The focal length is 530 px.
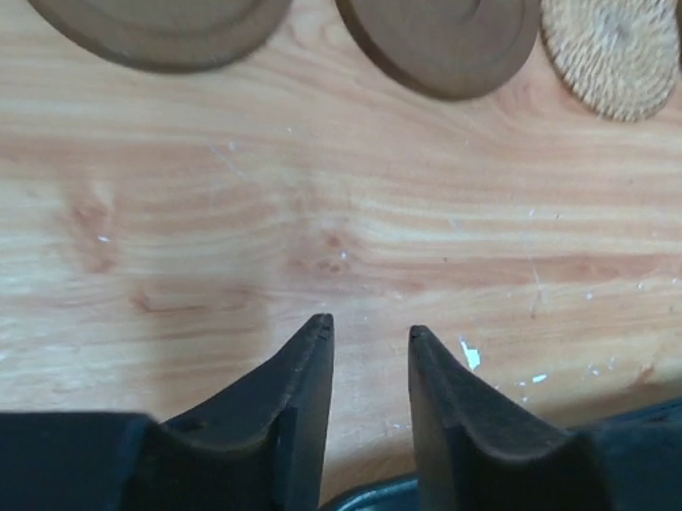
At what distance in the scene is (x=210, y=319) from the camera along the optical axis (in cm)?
20.4

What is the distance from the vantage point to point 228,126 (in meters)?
0.214

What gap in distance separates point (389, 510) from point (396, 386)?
0.169 ft

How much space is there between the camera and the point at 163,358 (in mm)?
197

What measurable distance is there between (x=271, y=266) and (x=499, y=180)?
122 mm

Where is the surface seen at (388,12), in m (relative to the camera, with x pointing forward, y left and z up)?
(0.235, -0.021, 0.108)

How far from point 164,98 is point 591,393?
0.806 feet

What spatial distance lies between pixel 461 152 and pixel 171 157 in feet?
0.432

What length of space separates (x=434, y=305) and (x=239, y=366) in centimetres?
9.0

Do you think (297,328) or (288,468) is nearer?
(288,468)

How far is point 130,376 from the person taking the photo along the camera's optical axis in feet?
0.631

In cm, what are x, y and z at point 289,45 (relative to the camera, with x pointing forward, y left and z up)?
(22.7, 2.2, 8.9)

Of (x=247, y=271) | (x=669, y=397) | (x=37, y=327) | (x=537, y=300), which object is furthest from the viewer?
(x=669, y=397)

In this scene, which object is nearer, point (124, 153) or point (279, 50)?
point (124, 153)

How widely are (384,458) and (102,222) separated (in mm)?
146

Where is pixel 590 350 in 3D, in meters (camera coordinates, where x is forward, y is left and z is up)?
(0.270, -0.131, -0.050)

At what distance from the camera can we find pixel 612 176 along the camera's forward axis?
11.31 inches

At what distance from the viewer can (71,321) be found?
0.615ft

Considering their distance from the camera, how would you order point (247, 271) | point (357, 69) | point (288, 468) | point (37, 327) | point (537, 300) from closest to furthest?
point (288, 468), point (37, 327), point (247, 271), point (357, 69), point (537, 300)

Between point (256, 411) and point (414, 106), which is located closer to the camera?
point (256, 411)

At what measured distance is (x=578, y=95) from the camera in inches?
10.93

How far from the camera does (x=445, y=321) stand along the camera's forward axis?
0.240 metres

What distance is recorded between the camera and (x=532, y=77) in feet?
0.895
